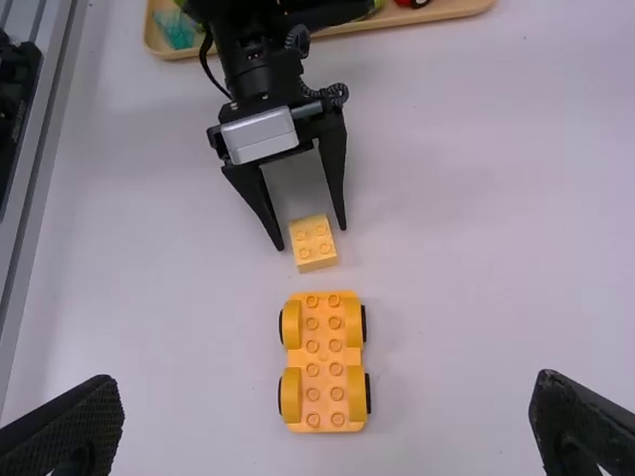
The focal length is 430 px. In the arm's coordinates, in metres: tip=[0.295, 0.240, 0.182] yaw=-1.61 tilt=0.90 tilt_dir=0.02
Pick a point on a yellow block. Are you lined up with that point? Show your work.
Yellow block: at (312, 235)
Spot straight below the gripper: (351, 428)
Error right in the image ≈ -0.025 m
Error up in the image ≈ 0.138 m
Image right, in the arm's axes = (cos(yaw), sin(yaw)) = (cos(-1.61), sin(-1.61)) = (-0.039, -0.999)
Image up, in the arm's axes = (-sin(yaw), cos(yaw)) = (0.999, -0.039)
Move = error right × image right + error up × image up = -0.025 × (-0.039, -0.999) + 0.138 × (0.999, -0.039) = (0.139, 0.020) m
Goal = tip + move = (0.295, 0.240) + (0.139, 0.020) = (0.434, 0.260) m
Distance to move = √(0.139² + 0.020²) = 0.140 m
Lined up (within 0.02 m)? 0.140 ≥ 0.02, so no
